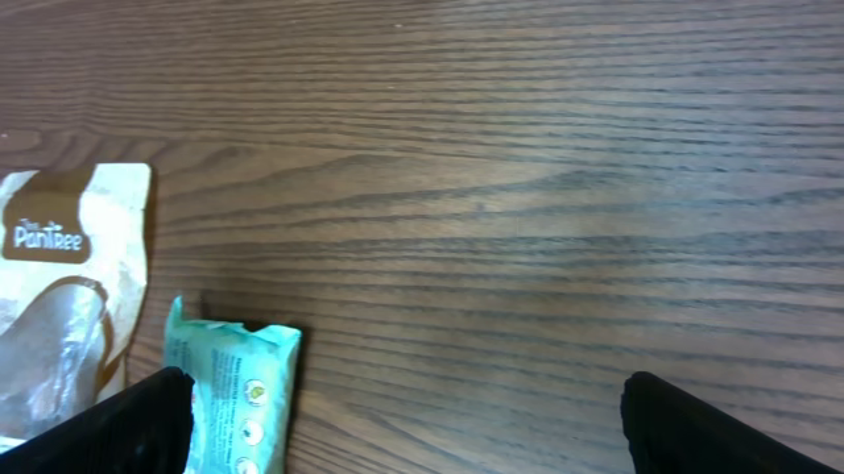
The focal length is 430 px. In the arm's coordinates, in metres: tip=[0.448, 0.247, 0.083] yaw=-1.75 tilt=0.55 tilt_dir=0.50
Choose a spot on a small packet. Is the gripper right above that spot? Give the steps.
Small packet: at (239, 362)
Spot straight below the gripper: (495, 317)
Error right in the picture ≈ -0.114 m
Error up in the picture ≈ -0.026 m
Picture right, in the arm's axes = (cos(yaw), sin(yaw)) = (cos(-1.75), sin(-1.75)) = (-0.178, -0.984)
Picture up, in the arm's axes = (-sin(yaw), cos(yaw)) = (0.984, -0.178)
Move = error right × picture right + error up × picture up = -0.114 × (-0.178, -0.984) + (-0.026) × (0.984, -0.178) = (-0.005, 0.117) m
Goal = tip + move = (0.448, 0.247) + (-0.005, 0.117) = (0.443, 0.364) m
Length of the move = √((-0.005)² + 0.117²) = 0.117 m
Lined up (within 0.02 m)? 0.117 ≥ 0.02, so no
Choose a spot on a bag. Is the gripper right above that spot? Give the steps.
Bag: at (71, 229)
Spot straight below the gripper: (495, 317)
Error right in the picture ≈ -0.258 m
Error up in the picture ≈ 0.035 m
Picture right, in the arm's axes = (cos(yaw), sin(yaw)) = (cos(-1.75), sin(-1.75)) = (-0.178, -0.984)
Picture up, in the arm's axes = (-sin(yaw), cos(yaw)) = (0.984, -0.178)
Move = error right × picture right + error up × picture up = -0.258 × (-0.178, -0.984) + 0.035 × (0.984, -0.178) = (0.080, 0.248) m
Goal = tip + move = (0.448, 0.247) + (0.080, 0.248) = (0.528, 0.495) m
Length of the move = √(0.080² + 0.248²) = 0.261 m
Lined up (within 0.02 m)? 0.261 ≥ 0.02, so no
